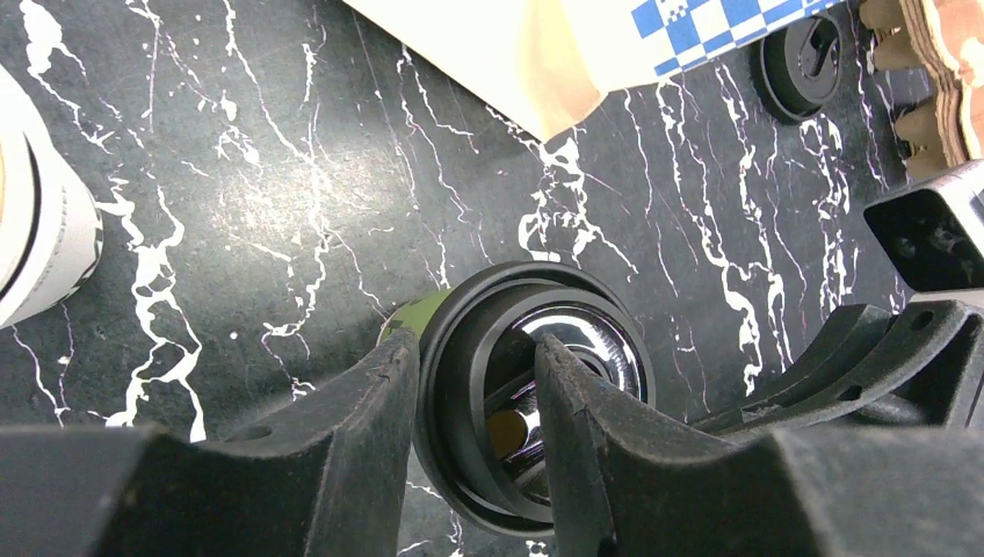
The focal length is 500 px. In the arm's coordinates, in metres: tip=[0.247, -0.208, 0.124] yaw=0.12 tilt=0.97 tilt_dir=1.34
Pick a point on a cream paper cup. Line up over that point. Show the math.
Cream paper cup: at (49, 215)
Going straight down, the gripper lands at: (474, 342)
Gap right in the image: about -0.101 m
Gap up in the image: about 0.032 m
Image right, in the arm's axes = (cos(yaw), sin(yaw)) = (cos(0.12), sin(0.12)) = (0.993, 0.120)
Image up, in the arm's axes = (-sin(yaw), cos(yaw)) = (-0.120, 0.993)
Move = gap right * image right + gap up * image up = -0.101 * (0.993, 0.120) + 0.032 * (-0.120, 0.993) = (-0.104, 0.020) m
Target = tip + move = (0.247, -0.208) + (-0.104, 0.020) = (0.143, -0.188) m
Distance to move = sqrt((-0.104)^2 + 0.020^2) = 0.106 m
Lined up before moving (within 0.02 m)? 0.106 >= 0.02, so no
